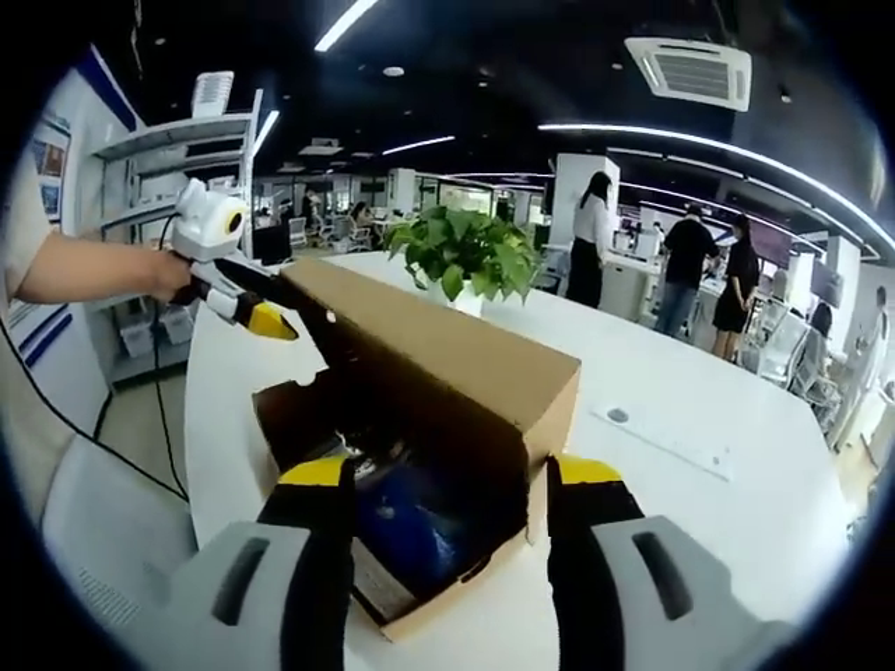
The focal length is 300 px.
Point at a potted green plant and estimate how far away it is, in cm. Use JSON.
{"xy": [462, 252], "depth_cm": 62.9}
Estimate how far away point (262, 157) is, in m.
4.685
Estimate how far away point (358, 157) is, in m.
5.756
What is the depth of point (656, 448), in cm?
34.9
